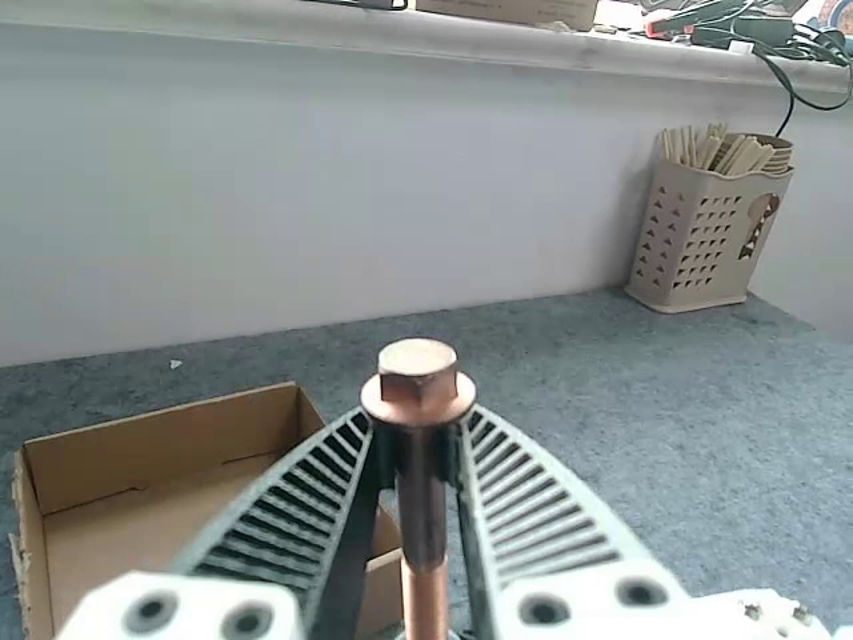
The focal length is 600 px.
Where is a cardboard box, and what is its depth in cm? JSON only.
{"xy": [111, 494], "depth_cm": 35.0}
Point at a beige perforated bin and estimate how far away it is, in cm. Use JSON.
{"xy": [709, 220], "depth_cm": 60.3}
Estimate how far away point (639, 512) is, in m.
0.391
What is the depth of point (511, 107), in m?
0.529
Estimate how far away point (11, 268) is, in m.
0.422
